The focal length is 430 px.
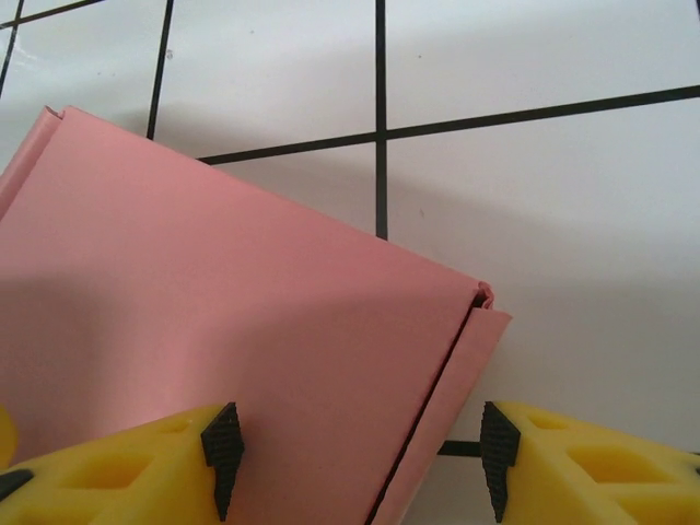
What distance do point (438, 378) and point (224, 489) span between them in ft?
0.16

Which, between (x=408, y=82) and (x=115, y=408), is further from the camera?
(x=408, y=82)

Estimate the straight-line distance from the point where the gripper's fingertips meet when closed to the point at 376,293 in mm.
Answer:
29

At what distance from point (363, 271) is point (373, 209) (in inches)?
1.94

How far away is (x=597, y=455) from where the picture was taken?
69 millimetres

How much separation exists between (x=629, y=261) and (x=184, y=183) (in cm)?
12.5

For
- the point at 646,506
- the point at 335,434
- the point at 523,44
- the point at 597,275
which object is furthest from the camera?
the point at 523,44

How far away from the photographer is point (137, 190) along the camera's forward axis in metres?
0.12

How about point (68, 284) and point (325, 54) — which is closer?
point (68, 284)

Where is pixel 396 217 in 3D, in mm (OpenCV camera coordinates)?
(15, -16, 141)

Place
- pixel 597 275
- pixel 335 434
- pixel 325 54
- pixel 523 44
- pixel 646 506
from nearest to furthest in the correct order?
pixel 646 506 → pixel 335 434 → pixel 597 275 → pixel 523 44 → pixel 325 54

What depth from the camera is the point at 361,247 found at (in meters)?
0.10

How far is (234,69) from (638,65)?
0.475 ft

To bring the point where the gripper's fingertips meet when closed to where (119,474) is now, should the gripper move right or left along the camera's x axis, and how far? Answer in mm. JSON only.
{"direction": "left", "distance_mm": 41}

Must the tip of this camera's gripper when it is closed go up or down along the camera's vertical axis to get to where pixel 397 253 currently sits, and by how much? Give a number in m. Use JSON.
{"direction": "up", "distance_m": 0.038}

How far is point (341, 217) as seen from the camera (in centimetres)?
14.7

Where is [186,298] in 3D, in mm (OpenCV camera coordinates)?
(-42, 8, 110)

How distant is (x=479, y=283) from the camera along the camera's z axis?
3.71 inches

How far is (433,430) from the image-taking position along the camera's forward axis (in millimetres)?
91

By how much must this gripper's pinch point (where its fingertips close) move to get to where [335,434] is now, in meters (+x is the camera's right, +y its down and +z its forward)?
(-0.005, 0.002, 0.001)

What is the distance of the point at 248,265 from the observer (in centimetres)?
10.7

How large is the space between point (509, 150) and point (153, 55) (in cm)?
16.2

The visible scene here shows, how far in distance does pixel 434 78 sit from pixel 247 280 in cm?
9.8

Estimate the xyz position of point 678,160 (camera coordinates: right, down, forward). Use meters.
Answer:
(0.093, -0.030, 0.121)

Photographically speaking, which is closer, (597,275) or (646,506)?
(646,506)

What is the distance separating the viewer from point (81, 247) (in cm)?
12.3

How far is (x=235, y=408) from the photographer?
0.09 metres
